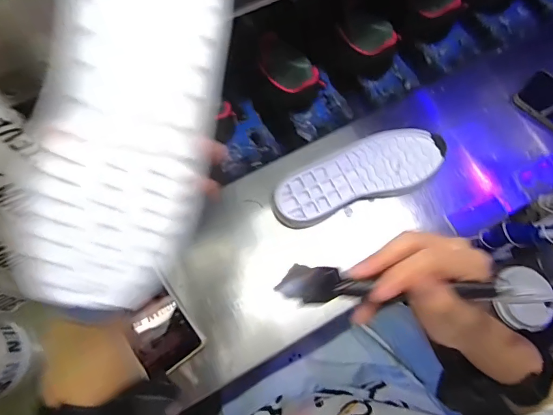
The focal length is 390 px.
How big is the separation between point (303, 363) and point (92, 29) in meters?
0.544

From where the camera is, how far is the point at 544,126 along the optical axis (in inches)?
23.76

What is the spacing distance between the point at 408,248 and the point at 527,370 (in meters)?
0.181

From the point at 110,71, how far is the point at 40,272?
13.1cm

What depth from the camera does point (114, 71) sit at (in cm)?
24.0

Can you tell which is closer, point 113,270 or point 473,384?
point 113,270

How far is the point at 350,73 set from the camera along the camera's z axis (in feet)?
2.230

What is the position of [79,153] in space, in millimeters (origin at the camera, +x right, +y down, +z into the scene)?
(-121, -33, 246)

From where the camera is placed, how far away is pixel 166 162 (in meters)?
0.262

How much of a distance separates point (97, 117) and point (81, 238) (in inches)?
3.06

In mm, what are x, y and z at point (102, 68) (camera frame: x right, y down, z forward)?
(-104, -83, 238)

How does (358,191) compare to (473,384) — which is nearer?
(473,384)

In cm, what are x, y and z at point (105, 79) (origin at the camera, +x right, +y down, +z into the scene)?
(-10.3, -7.7, 23.9)

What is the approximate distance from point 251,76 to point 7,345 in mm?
499

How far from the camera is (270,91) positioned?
0.667 m

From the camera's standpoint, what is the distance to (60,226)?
0.821 feet

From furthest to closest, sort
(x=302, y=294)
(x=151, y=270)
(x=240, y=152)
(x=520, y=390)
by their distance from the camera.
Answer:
(x=240, y=152) → (x=520, y=390) → (x=151, y=270) → (x=302, y=294)

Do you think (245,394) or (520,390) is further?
(245,394)

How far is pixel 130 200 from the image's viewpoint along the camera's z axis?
10.41 inches

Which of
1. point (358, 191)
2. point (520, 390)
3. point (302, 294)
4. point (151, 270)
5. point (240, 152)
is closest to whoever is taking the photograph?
point (302, 294)

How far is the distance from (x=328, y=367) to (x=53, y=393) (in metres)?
0.403

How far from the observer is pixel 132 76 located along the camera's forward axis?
242mm

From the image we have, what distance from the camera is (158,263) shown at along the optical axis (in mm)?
277
